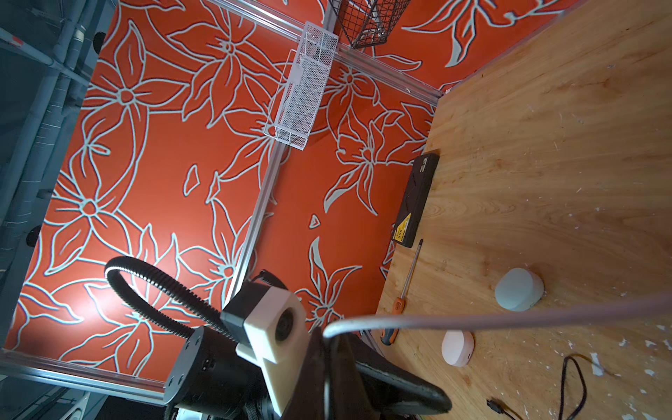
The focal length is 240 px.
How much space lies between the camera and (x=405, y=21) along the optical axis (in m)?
0.56

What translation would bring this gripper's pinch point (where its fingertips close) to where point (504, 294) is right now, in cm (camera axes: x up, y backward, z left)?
(-6.8, -23.9, -25.1)

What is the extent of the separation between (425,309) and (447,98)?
561 mm

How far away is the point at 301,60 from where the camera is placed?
0.56 m

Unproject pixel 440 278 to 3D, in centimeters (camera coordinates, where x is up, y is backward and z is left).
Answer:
(-14.6, -50.0, -23.7)

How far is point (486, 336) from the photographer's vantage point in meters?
0.36

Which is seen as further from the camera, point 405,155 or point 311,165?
point 405,155

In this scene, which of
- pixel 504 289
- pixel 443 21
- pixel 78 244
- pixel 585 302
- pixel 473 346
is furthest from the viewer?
pixel 78 244

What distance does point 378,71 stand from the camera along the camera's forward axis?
2.407 feet

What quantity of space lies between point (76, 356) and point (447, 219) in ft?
3.31

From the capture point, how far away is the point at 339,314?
75.3cm

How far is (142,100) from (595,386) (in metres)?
0.97

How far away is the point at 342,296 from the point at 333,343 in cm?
71.1

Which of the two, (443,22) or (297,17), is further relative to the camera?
(297,17)

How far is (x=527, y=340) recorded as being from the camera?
312 mm

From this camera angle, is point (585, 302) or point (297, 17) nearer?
point (585, 302)

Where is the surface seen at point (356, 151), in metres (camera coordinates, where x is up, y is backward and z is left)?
(0.160, -0.750, -0.087)

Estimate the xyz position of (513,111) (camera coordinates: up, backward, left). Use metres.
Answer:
(0.168, -0.453, -0.357)

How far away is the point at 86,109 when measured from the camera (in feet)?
1.99

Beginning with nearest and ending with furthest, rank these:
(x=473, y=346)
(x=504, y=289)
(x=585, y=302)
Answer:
(x=585, y=302), (x=504, y=289), (x=473, y=346)

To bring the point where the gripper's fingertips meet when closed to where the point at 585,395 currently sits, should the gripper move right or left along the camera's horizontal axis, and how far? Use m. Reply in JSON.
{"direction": "right", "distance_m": 0.267}

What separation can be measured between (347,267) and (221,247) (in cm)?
38.4

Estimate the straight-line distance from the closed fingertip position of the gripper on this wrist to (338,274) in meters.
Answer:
0.67

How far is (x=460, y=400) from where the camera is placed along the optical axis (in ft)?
1.22

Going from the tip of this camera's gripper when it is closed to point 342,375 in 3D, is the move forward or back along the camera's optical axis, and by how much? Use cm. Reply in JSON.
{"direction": "back", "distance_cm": 2.6}

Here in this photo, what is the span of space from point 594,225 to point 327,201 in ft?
1.83

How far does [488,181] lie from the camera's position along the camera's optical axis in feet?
1.50
